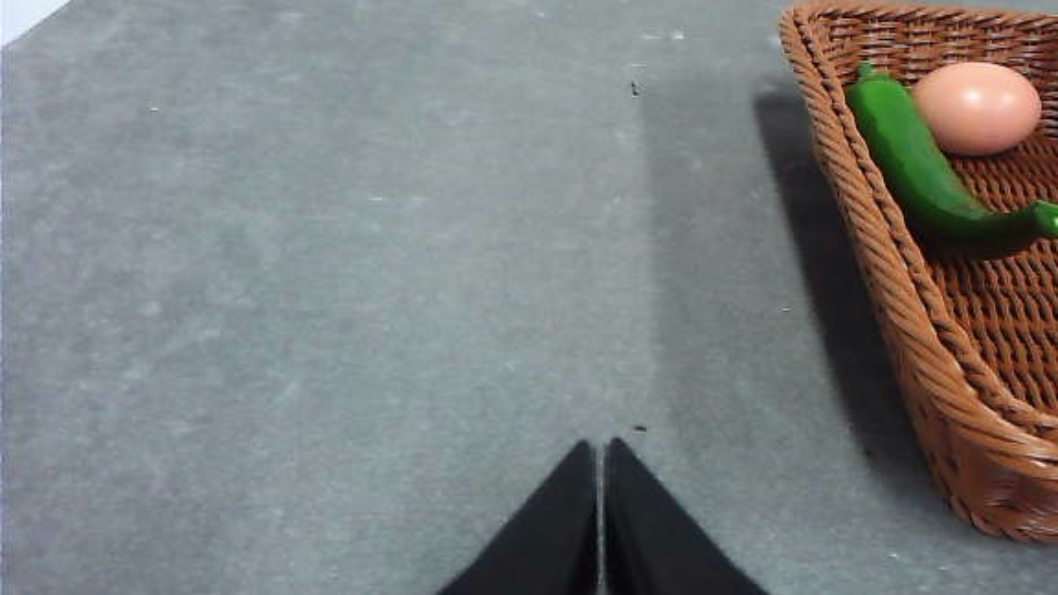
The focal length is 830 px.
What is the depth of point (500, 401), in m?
0.270
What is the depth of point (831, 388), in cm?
28.5
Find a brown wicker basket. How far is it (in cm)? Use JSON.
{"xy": [1035, 357], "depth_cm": 29.0}
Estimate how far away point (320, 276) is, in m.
0.314
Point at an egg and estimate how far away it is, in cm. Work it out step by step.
Pixel: (978, 105)
Edges: (958, 63), (1002, 150)
Size in pixels = sqrt((1002 - 958)**2 + (150 - 63)**2) = 97 px
Actual size ~ 4.5 cm
Depth = focal length * actual size / size in pixels = 830 * 4.5 / 97 = 38.5 cm
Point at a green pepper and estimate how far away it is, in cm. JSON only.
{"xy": [937, 201], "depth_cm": 33.2}
